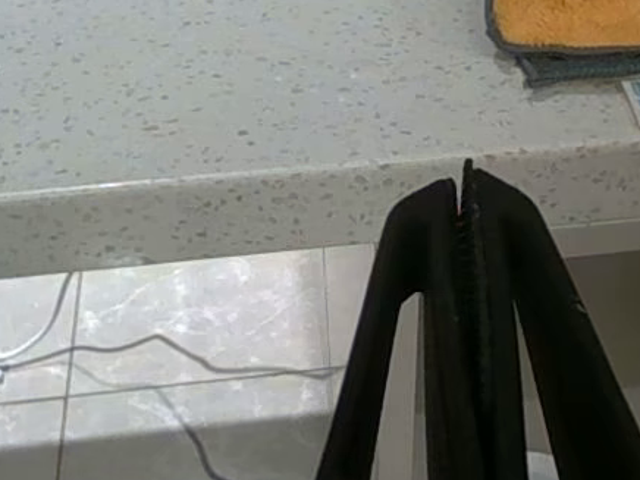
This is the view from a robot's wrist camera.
Depth of pixel [242, 479] from the viewer? -> Approximately 124.4 centimeters.
Camera-to-pixel [231, 47] range? -> I'd estimate 37.7 centimeters.
Pixel [185, 157] and pixel [181, 338]: distance? -> Roughly 109.7 centimeters.
